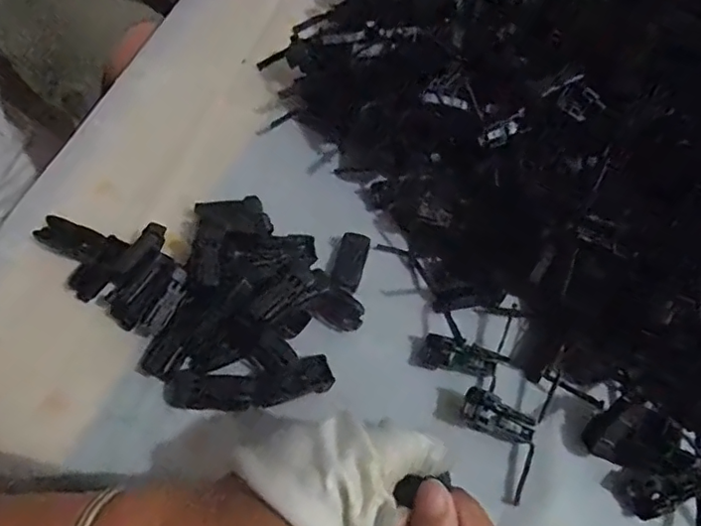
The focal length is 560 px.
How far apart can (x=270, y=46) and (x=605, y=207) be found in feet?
1.17

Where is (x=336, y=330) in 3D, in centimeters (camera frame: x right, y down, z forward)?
(-1.0, 4.5, 37.2)

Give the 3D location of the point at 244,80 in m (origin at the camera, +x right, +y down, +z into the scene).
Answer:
(-0.099, -0.170, 0.519)

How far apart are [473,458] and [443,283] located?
0.12 m

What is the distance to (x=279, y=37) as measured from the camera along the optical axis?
0.56 meters

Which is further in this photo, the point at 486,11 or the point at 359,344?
the point at 486,11

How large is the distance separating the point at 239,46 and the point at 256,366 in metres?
0.34

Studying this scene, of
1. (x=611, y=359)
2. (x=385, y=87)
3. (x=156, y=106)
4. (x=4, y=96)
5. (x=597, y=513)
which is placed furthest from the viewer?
(x=4, y=96)

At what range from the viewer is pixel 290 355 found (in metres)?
0.35

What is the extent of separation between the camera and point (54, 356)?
1.138 ft

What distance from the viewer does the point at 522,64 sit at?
413 mm

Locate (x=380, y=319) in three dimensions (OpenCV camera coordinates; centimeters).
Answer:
(2.1, 3.9, 38.4)

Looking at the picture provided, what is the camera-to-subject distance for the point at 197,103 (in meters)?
0.50

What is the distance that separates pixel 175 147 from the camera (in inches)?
18.47

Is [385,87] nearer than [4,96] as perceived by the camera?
Yes

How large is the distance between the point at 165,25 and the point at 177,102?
0.331 ft

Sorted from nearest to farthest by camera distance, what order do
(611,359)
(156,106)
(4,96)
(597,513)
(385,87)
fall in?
1. (597,513)
2. (611,359)
3. (385,87)
4. (156,106)
5. (4,96)

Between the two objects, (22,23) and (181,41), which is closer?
(181,41)

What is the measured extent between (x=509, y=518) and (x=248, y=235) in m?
0.24

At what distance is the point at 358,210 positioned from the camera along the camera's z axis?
0.44 metres

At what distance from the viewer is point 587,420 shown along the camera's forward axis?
0.35 meters

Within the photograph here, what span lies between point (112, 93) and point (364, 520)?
1.374 feet

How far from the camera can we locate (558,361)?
14.61 inches
